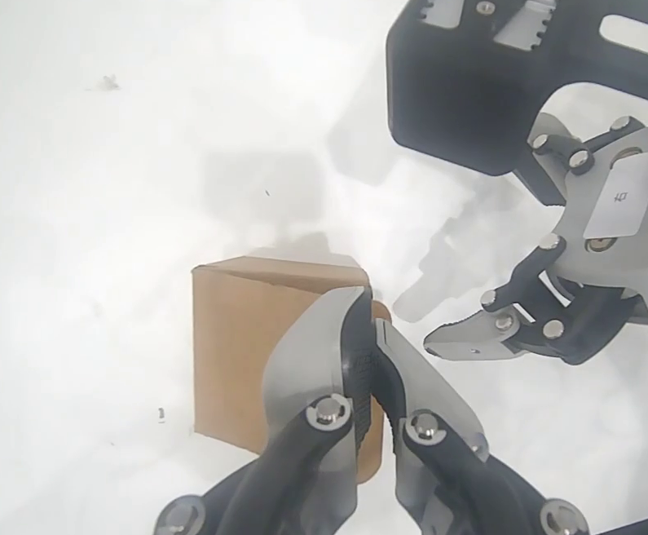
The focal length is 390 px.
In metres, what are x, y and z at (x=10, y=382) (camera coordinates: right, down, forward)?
(-0.215, 0.078, 0.276)

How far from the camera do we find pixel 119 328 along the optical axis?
10.63 inches

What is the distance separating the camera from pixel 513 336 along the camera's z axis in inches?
5.97

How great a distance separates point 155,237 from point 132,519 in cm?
21.4

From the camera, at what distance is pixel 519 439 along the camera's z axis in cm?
27.1

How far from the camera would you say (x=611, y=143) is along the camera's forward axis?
153 mm

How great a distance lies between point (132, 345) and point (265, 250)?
0.111 metres

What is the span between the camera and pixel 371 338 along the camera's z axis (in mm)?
125

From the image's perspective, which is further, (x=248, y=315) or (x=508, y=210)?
(x=508, y=210)

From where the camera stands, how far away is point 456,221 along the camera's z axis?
254mm

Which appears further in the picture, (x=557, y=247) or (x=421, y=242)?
(x=421, y=242)

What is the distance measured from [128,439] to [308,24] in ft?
0.966

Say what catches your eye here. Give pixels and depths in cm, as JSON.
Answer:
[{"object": "white table", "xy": [35, 143], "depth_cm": 25.9}]

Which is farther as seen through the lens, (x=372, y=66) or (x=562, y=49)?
(x=372, y=66)

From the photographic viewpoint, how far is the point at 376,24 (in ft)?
0.800

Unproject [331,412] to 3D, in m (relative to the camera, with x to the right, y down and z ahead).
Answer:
(0.001, 0.032, 0.084)

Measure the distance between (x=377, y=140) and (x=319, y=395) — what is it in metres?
0.194

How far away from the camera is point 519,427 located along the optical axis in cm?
26.9
